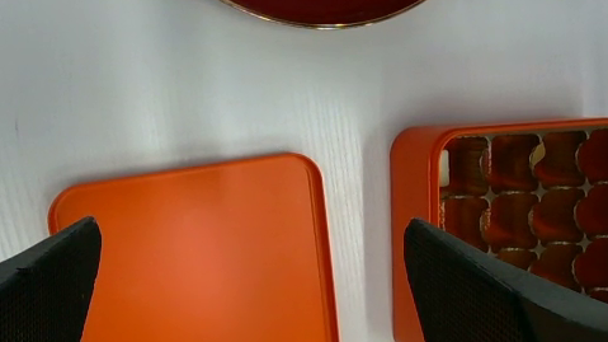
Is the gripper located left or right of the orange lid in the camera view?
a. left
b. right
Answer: b
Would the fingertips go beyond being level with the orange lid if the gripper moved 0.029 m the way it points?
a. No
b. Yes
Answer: a
